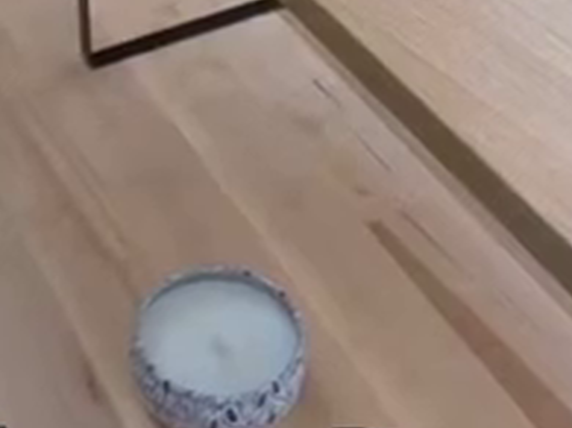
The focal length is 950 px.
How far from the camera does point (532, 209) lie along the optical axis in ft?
0.765

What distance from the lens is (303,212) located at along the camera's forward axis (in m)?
0.430

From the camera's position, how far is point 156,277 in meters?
0.397

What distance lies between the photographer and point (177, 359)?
33.4 cm

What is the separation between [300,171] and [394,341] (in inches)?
3.92

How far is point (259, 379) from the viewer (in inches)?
13.07

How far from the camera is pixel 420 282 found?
1.337 feet

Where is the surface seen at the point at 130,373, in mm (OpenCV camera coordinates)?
(-60, 62, 363)

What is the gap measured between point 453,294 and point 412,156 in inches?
3.21

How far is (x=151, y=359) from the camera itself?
0.331 metres

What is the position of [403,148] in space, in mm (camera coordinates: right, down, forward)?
(51, -29, 464)

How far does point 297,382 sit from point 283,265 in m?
0.080

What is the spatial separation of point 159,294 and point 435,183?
0.156m

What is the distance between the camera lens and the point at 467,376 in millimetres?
378

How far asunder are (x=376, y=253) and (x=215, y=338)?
0.101 metres

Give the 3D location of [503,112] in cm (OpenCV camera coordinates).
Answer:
(5.2, -2.4, 25.5)

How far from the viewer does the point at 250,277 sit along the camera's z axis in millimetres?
355
